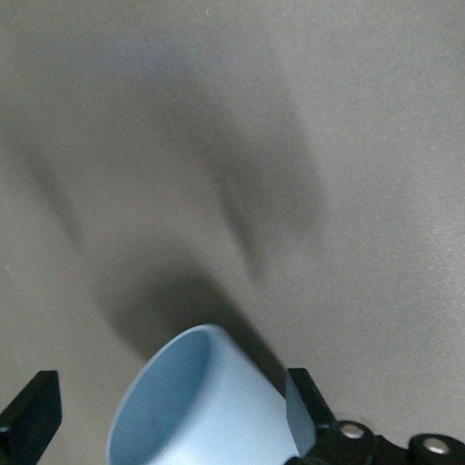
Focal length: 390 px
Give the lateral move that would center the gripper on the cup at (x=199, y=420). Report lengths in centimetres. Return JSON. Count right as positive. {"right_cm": 1.0}
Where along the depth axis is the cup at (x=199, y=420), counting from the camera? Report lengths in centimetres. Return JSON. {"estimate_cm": 15.1}
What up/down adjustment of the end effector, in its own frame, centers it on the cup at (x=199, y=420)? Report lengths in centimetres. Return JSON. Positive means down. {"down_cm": 0.3}
